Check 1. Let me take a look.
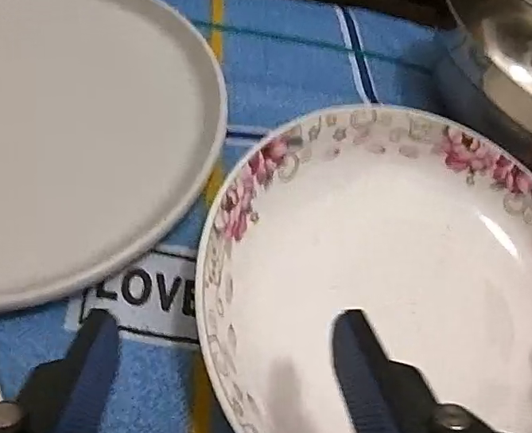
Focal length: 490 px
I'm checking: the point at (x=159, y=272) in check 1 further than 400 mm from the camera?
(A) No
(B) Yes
A
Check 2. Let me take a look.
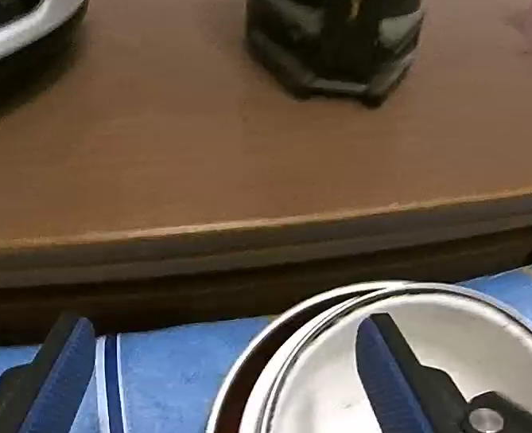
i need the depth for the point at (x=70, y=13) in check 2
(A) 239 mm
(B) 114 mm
A
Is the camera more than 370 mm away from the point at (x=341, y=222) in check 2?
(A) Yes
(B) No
B
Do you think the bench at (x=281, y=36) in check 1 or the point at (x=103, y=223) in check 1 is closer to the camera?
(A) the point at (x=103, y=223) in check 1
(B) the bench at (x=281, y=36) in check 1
A
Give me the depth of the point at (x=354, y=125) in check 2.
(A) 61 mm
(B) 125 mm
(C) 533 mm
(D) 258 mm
D
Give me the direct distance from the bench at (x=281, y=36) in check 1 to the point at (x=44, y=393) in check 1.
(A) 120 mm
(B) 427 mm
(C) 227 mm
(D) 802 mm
C
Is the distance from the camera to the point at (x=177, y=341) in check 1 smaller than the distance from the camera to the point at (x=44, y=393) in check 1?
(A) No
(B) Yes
A
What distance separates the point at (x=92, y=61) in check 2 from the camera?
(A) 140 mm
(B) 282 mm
B
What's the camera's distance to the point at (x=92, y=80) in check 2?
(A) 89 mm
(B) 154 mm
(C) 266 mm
C
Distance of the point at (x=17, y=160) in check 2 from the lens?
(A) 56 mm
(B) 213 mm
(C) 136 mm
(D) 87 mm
B
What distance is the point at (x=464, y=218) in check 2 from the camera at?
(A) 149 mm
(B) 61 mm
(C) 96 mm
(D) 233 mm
D
